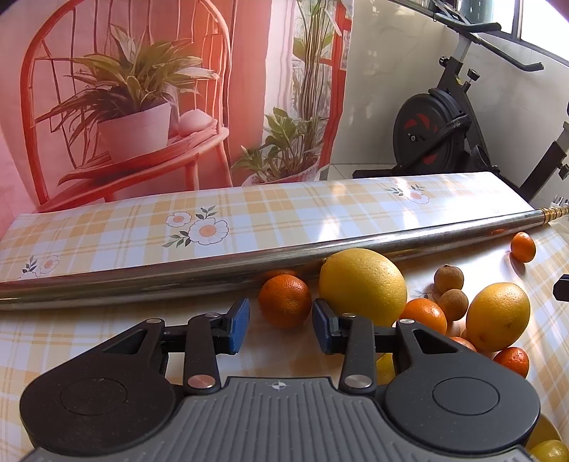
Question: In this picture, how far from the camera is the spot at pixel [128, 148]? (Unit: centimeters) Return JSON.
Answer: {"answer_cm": 39.5}

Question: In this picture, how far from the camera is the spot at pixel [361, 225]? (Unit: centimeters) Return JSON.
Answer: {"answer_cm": 26.8}

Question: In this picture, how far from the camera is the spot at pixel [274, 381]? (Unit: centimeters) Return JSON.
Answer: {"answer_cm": 6.1}

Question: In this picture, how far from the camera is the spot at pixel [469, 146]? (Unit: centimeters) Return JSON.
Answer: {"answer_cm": 82.3}

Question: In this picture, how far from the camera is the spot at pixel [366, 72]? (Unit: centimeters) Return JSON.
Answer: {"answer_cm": 108.5}

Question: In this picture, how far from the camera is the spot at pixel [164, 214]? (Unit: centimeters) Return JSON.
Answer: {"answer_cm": 26.9}

